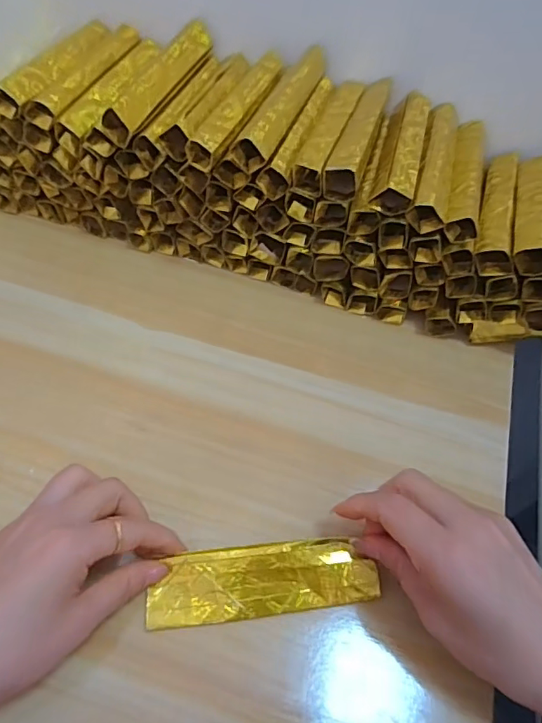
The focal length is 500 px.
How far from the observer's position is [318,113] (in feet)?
1.292

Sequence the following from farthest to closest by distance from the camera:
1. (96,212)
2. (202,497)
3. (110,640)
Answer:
(96,212) > (202,497) > (110,640)

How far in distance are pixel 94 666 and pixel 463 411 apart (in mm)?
281

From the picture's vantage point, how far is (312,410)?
0.345 metres

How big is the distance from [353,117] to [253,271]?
13.8cm

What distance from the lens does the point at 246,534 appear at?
0.301 meters

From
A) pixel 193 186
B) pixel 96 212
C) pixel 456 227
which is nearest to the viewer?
pixel 456 227

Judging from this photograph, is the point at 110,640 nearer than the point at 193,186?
Yes

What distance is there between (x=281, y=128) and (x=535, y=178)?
200mm

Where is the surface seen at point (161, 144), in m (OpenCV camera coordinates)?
(-0.076, -0.151, 0.361)

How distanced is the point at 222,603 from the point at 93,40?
444mm

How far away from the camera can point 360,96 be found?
1.324 ft

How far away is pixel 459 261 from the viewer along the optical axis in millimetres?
366

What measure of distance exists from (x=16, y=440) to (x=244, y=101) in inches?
11.13

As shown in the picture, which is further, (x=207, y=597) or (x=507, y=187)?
(x=507, y=187)

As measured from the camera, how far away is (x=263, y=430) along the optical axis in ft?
1.106

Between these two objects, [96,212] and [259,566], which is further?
[96,212]

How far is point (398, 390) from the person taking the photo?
0.362 m

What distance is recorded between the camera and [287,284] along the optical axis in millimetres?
425

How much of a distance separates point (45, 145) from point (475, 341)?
1.207ft

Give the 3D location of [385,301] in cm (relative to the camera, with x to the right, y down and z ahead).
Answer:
(9.1, -4.7, 39.9)

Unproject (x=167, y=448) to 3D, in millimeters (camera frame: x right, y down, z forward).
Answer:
(-67, 57, 327)

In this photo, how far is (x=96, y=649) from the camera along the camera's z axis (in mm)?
258
